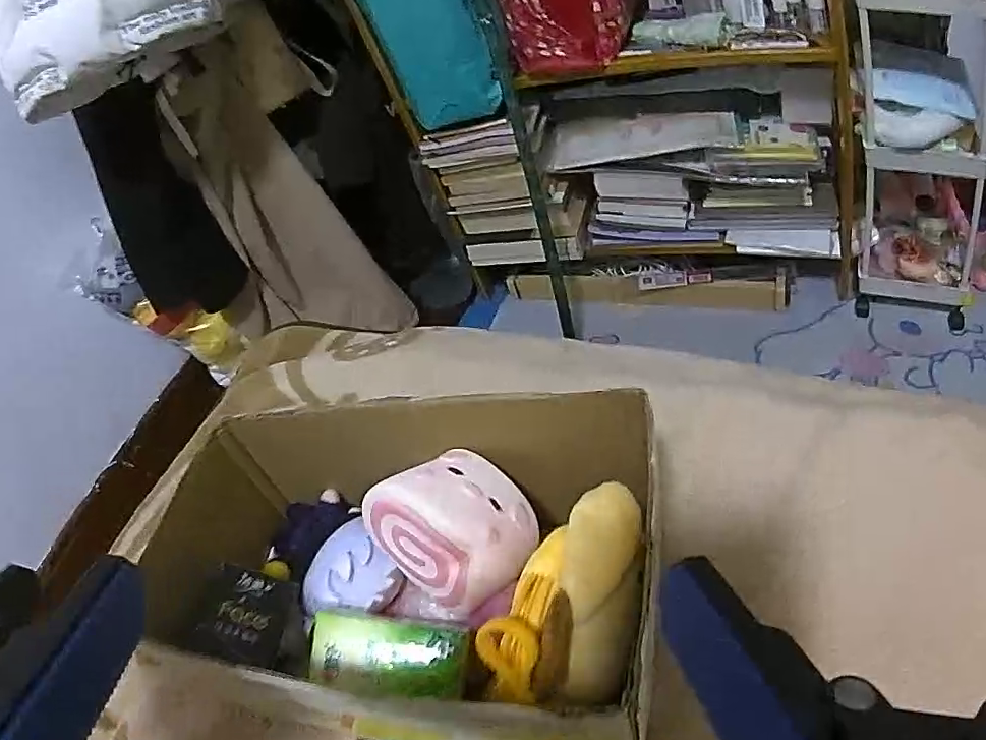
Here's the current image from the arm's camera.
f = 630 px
(1) In this photo, with respect to the white-and-purple plush @ 339,573, does the yellow plush @ 598,593 appear left or right?
Solution: Right.
(2) The green pack @ 390,655 stays where it is. Does the yellow plush @ 598,593 need to be moved left or right to reach it?
Solution: Left.
(3) If the robot picked up the green pack @ 390,655 and carried it over to the pink swirl plush roll @ 456,537, would it move up or down in the image?
Solution: Up.
(4) Does the pink swirl plush roll @ 456,537 measure under 34 millimeters across? Yes or no?
Solution: No.
(5) Destination is the white-and-purple plush @ 339,573. Moving the yellow plush @ 598,593 there: closer to the camera or farther from the camera?
Solution: Farther.
